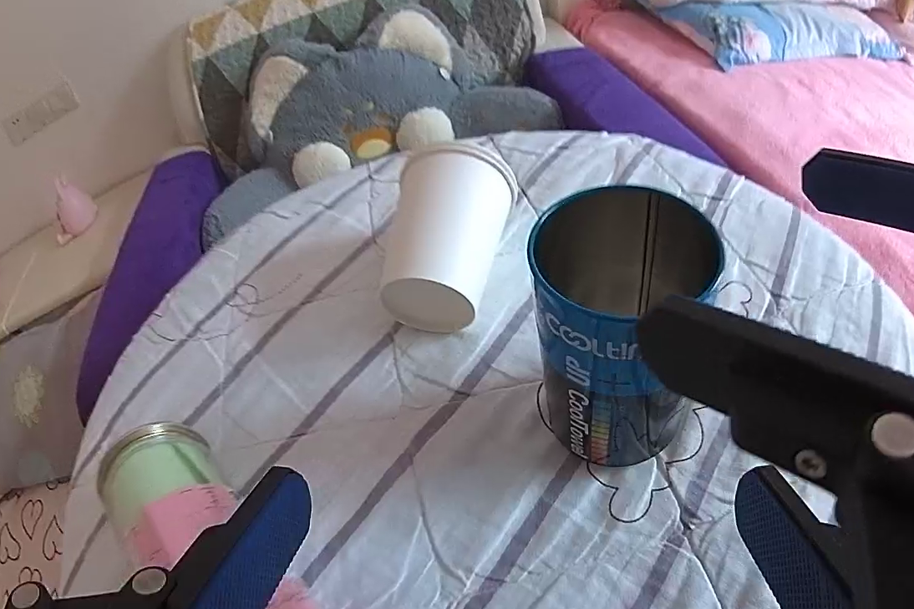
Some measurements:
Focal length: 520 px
If someone accidentally deleted half the image and the blue tin near (606, 253) vanished, which half went, right or left?
right

If you ran a tape measure from the lens to each object, which of the grey plush cat near (323, 109) or the white paper cup near (458, 193) would give the larger reading?
the grey plush cat

If depth is the z coordinate along the optical axis, pointing away from the lens, is the depth of the grey plush cat near (323, 109) lower than that of the white paper cup near (458, 193)?
no

If the robot kept only the right half of the image, would the blue tin near (606, 253) still be visible?
yes

